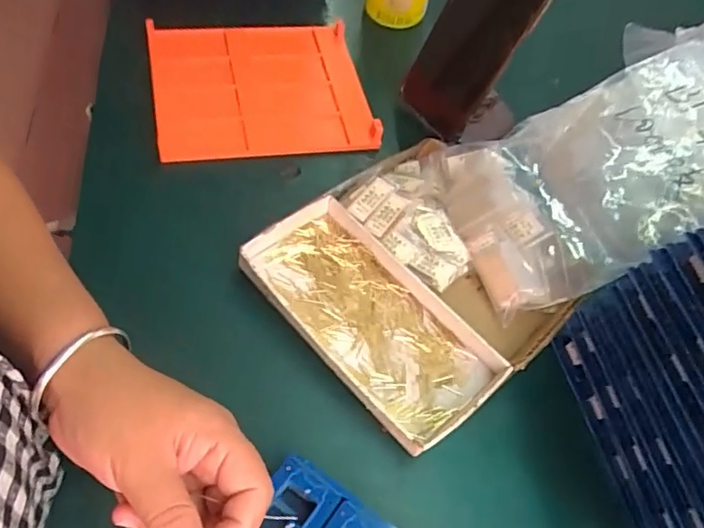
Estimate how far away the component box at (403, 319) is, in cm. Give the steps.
Edges: (317, 197), (488, 400)
Physical size ~ 19.9 cm
Size in the image = sqrt((488 - 317)**2 + (400 - 197)**2) = 265 px
Focal length ~ 530 px
Depth = focal length * physical size / size in the image = 530 * 19.9 / 265 = 39.8 cm
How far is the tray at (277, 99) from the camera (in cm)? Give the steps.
Edges: (156, 135), (381, 122)
Physical size ~ 21.6 cm
Size in the image = sqrt((381 - 156)**2 + (135 - 122)**2) = 225 px
Depth = focal length * physical size / size in the image = 530 * 21.6 / 225 = 50.9 cm
